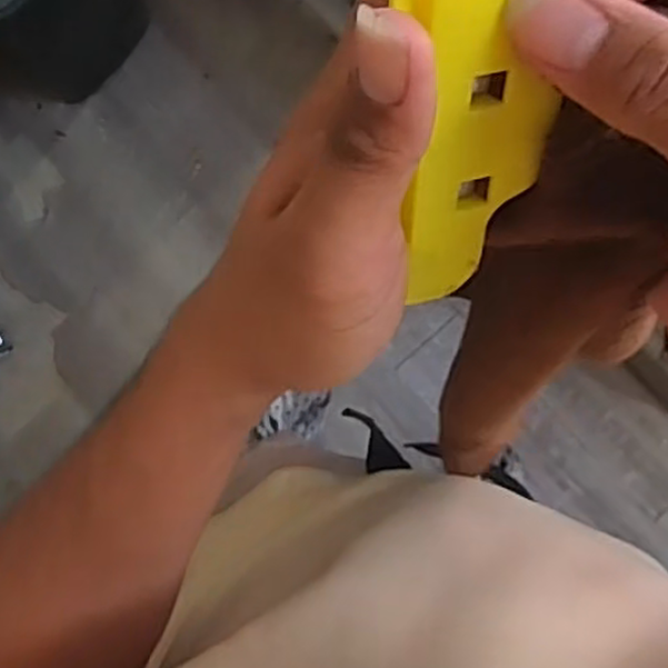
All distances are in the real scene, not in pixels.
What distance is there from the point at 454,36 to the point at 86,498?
7.88 inches

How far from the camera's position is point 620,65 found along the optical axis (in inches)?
6.57

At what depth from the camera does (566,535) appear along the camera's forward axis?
1.319 ft

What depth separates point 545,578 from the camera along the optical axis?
1.101 ft

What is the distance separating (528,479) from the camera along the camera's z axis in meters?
1.405

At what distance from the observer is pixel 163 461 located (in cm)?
26.4

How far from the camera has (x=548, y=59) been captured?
0.572ft

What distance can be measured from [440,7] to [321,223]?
0.055m

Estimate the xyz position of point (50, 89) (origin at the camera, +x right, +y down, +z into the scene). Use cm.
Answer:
(-51.7, -44.8, 129.3)

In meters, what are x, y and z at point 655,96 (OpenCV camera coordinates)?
(0.064, -0.050, 0.165)

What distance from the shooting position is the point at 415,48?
6.05 inches

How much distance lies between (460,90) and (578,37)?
0.028m

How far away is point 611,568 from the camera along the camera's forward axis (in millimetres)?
378

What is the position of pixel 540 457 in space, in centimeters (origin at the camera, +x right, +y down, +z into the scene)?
(33.6, 19.5, 143.1)

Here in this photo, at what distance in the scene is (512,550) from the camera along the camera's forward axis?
1.173ft

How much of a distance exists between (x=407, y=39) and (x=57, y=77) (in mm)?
1305
